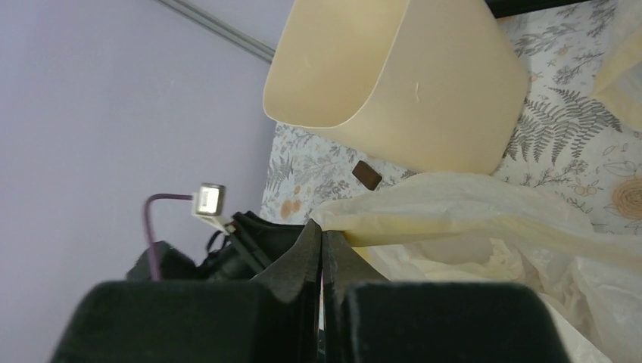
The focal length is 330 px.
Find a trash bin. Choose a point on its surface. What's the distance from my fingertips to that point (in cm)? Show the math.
Where the fingertips would meet: pixel (322, 225), depth ≈ 14.9 cm
Trash bin: pixel (397, 77), depth ≈ 26.1 cm
Ahead = object depth - fingertip depth = 26.1 - 14.9 = 11.2 cm
Right of the fingertips ≈ 6.0 cm
Down from the fingertips ≈ -10.4 cm
Total distance = √(ahead² + right² + down²) = √(11.2² + 6.0² + (-10.4)²) = 16.4 cm
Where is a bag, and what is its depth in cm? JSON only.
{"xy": [618, 79], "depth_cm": 26.3}
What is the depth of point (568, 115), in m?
0.383
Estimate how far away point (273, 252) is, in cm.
40.7
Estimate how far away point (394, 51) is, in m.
0.250
